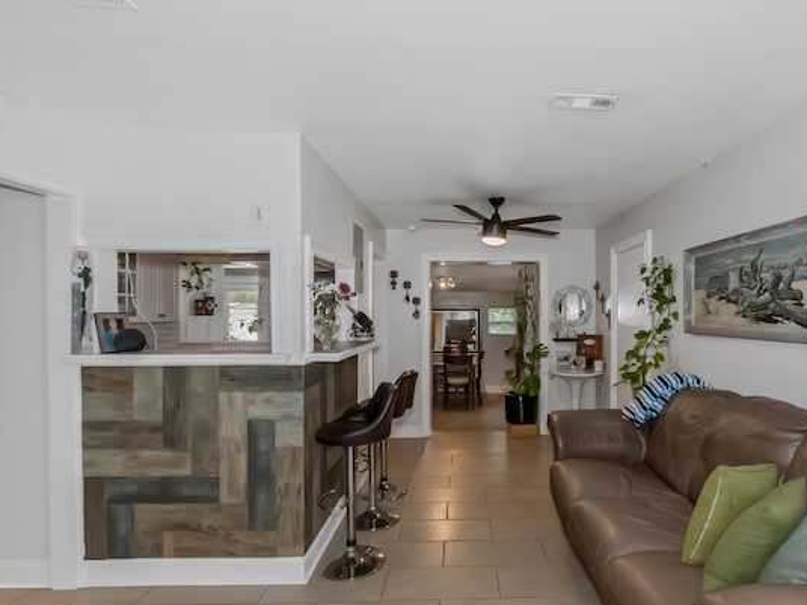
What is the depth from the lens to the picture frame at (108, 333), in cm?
255.9
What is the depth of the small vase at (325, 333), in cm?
299.4
